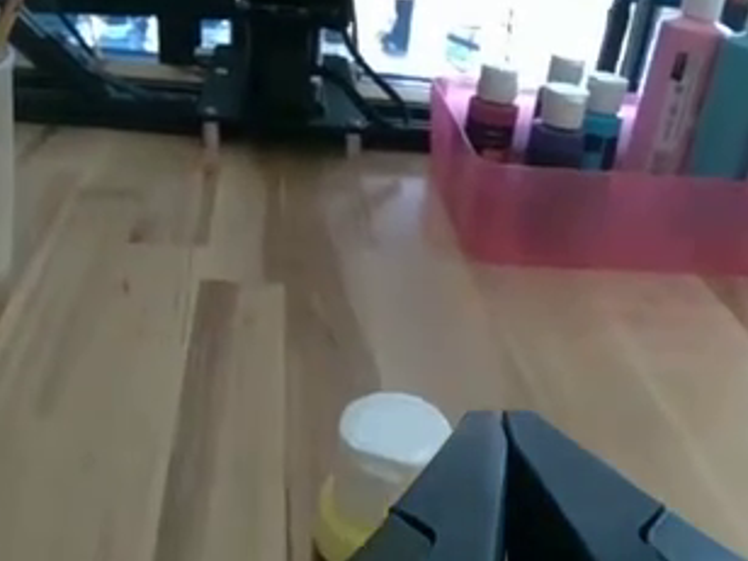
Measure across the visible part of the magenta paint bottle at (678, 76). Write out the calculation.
Physical size ≈ 4.0 cm
Opposite edges: (650, 68), (706, 85)
Size in the image = √((706 − 650)² + (85 − 68)²) = 59 px
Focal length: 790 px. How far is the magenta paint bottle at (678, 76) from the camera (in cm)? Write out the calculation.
Depth = focal length × physical size / size in the image = 790 × 4.0 / 59 = 53.6 cm
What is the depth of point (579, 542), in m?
0.068
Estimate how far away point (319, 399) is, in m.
0.351
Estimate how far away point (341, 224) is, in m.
0.504
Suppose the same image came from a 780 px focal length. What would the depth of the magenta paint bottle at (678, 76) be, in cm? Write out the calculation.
Depth = focal length × physical size / size in the image = 780 × 4.0 / 59 = 52.9 cm
